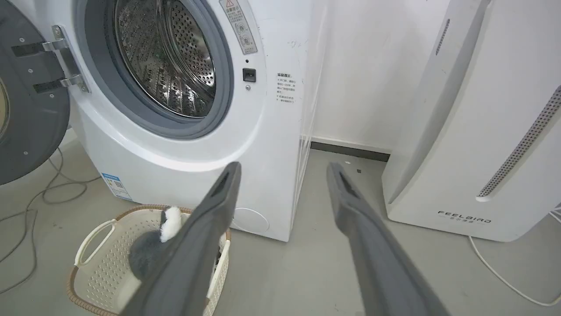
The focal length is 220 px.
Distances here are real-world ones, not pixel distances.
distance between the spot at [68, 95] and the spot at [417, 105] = 0.872 m
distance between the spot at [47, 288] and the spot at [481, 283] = 1.149 m
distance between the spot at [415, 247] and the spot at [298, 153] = 0.519 m
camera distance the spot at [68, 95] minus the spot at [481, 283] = -0.087 m
